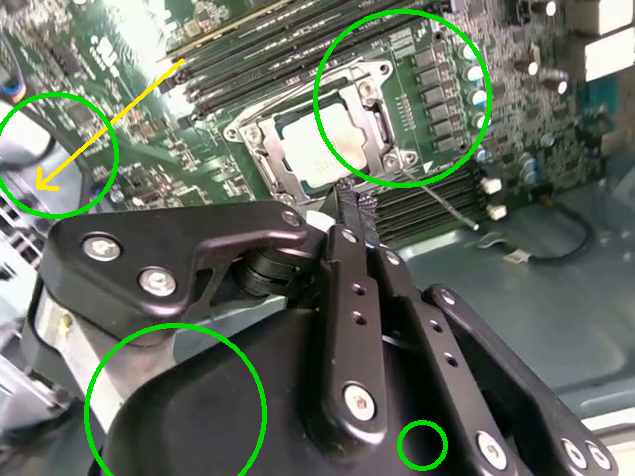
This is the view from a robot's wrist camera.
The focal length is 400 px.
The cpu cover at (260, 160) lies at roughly 23.6 cm from the camera.
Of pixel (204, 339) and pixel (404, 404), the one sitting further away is pixel (204, 339).
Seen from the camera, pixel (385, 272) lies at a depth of 11.4 cm.
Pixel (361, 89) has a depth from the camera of 21.4 cm.
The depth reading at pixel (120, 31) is 20.2 cm.
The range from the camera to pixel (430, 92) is 21.7 cm.
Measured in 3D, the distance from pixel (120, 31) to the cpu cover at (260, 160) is 9.8 cm.
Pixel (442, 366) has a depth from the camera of 7.9 cm.
